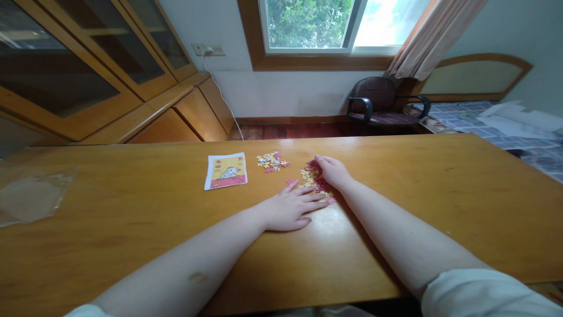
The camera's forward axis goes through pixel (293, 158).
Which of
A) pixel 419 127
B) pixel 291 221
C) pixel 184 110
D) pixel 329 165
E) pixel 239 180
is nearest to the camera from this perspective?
pixel 291 221

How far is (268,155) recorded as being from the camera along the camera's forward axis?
44.4cm

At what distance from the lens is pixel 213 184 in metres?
0.365

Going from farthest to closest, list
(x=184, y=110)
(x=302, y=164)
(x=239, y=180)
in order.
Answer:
1. (x=184, y=110)
2. (x=302, y=164)
3. (x=239, y=180)

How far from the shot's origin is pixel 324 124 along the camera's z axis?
1887 millimetres

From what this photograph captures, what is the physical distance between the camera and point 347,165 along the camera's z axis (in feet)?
1.401

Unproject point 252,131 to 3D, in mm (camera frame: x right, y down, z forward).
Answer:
(-520, -461, 1760)

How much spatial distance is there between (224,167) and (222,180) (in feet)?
0.192

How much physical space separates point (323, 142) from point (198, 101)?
1055 millimetres

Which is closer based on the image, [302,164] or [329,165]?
[329,165]

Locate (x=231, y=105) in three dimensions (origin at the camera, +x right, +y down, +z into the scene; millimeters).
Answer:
(-660, -753, 1475)

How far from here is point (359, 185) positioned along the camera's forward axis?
0.984 feet

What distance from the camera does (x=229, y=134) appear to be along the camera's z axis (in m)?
1.516

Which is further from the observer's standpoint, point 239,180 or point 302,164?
point 302,164

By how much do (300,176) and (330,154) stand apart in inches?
6.02

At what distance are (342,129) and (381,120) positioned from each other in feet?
1.983

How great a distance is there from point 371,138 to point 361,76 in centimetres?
144.6

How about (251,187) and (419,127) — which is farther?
(419,127)

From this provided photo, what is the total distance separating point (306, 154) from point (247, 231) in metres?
0.308

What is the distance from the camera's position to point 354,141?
0.508 m

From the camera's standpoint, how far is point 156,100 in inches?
29.07

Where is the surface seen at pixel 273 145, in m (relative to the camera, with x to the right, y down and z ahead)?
(-0.070, -0.058, 0.493)

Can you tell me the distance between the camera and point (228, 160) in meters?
0.431
